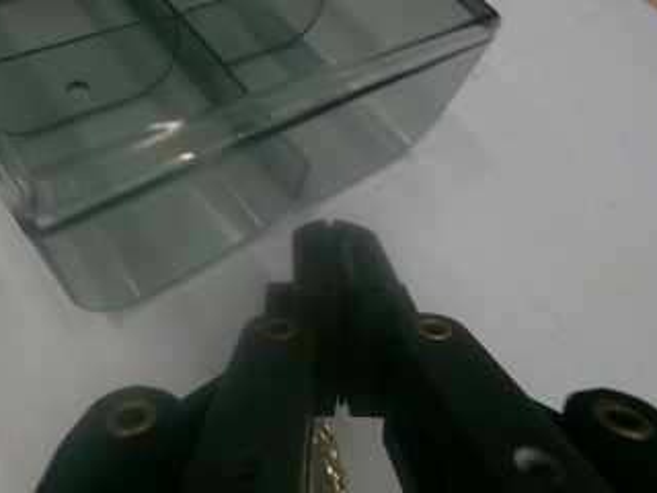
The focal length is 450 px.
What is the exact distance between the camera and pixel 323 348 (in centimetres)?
7.7

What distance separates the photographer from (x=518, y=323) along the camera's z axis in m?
0.134

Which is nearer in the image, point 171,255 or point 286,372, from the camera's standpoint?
point 286,372

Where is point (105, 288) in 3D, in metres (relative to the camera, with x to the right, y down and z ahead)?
(-0.056, 0.011, 0.107)

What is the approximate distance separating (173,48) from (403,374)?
0.461 feet

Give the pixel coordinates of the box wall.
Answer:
(200, 216)

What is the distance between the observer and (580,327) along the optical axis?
139 mm

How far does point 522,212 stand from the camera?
6.13 inches

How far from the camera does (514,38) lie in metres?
0.211

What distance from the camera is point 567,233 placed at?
0.515 feet

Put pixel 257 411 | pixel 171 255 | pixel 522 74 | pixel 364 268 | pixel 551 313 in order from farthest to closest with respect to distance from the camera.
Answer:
pixel 522 74 > pixel 551 313 > pixel 171 255 > pixel 364 268 > pixel 257 411

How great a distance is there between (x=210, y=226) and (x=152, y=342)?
0.034 m

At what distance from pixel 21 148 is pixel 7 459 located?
0.083m

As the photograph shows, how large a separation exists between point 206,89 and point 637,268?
15.7cm

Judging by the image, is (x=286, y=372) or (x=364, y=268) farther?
(x=364, y=268)

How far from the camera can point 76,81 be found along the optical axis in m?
0.137

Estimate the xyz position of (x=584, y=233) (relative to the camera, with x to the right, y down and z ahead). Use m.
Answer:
(0.087, -0.005, 0.159)

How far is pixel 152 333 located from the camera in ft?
0.346
